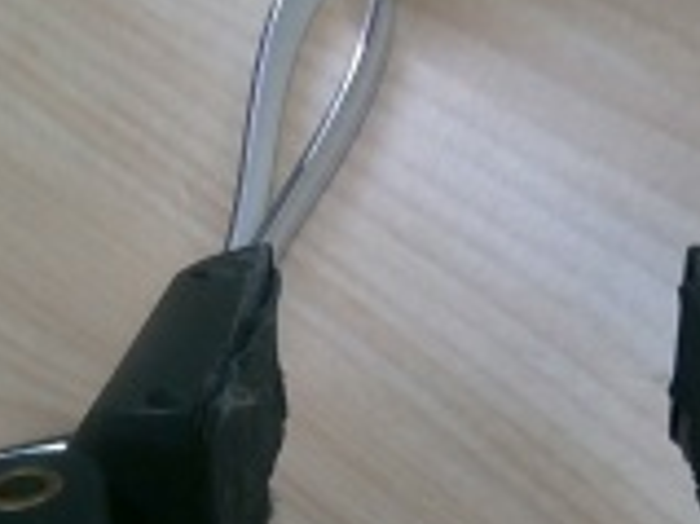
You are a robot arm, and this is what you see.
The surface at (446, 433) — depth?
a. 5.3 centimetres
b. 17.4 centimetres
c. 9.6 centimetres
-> b.
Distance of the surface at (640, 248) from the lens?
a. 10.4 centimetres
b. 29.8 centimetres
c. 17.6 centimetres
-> c.
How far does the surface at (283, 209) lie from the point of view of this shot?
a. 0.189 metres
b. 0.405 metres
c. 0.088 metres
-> a.
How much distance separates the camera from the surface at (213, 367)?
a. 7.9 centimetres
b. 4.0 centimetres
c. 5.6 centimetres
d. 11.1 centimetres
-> a.
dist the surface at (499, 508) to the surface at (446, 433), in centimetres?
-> 1.6 centimetres
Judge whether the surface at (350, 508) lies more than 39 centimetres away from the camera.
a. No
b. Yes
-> a.
